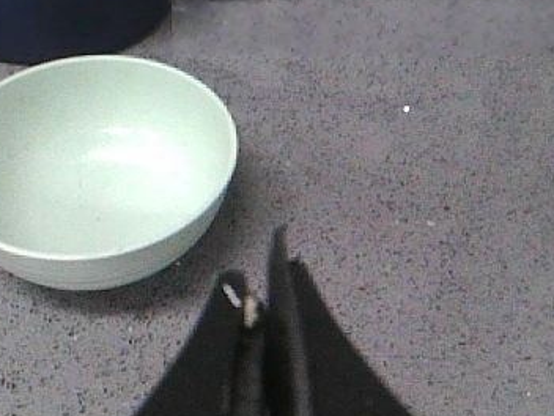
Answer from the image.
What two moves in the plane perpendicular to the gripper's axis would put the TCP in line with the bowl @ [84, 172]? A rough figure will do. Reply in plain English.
The alignment correction needed for the bowl @ [84, 172] in the tool frame is 9 cm to the left and 10 cm down.
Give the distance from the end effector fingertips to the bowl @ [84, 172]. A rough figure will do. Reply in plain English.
The bowl @ [84, 172] sits 31 cm from the gripper's fingertips.
